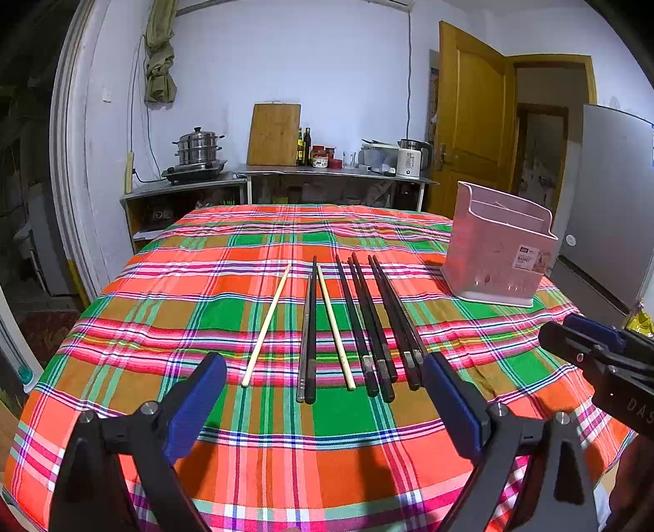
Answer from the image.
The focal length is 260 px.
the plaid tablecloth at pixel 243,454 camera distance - 12.1 cm
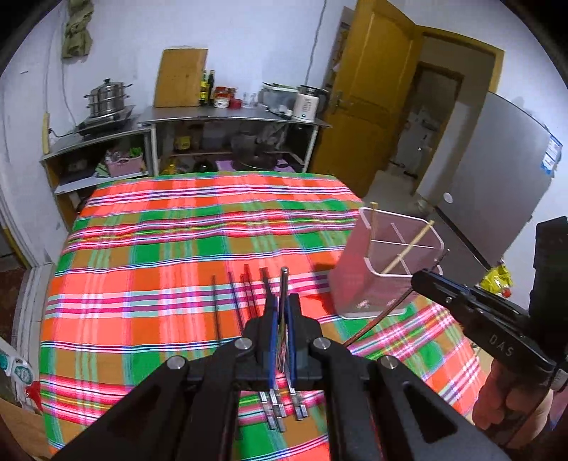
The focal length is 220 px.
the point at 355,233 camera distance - 29.1 cm
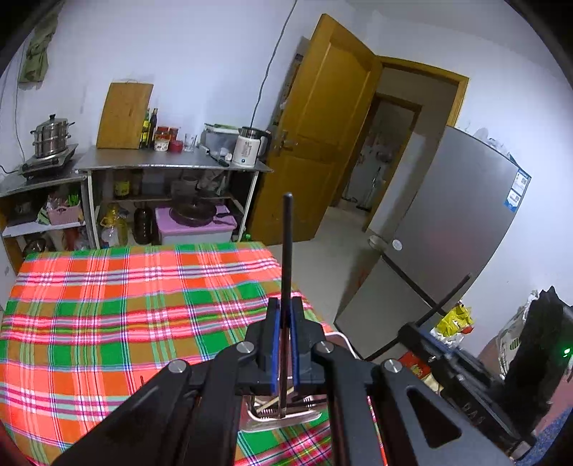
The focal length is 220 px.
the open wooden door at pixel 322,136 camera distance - 151.3 cm
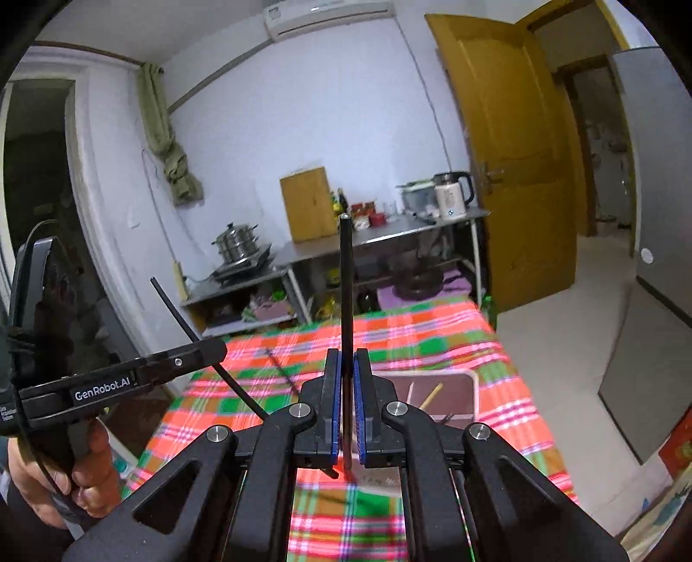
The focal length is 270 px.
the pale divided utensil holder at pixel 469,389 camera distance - 24.3 cm
